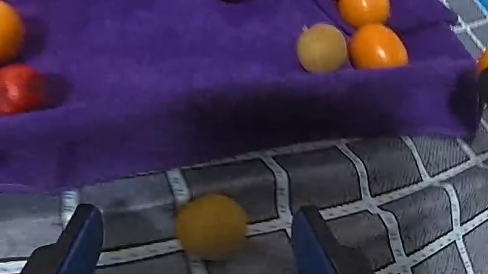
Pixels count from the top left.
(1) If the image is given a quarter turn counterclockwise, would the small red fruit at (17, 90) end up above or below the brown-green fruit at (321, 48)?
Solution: below
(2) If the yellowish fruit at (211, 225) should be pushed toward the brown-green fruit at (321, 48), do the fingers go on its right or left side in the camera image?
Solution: left
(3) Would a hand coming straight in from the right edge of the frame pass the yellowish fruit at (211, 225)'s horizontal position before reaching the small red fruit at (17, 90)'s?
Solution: yes
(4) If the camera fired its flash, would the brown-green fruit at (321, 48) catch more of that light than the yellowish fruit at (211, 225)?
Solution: no
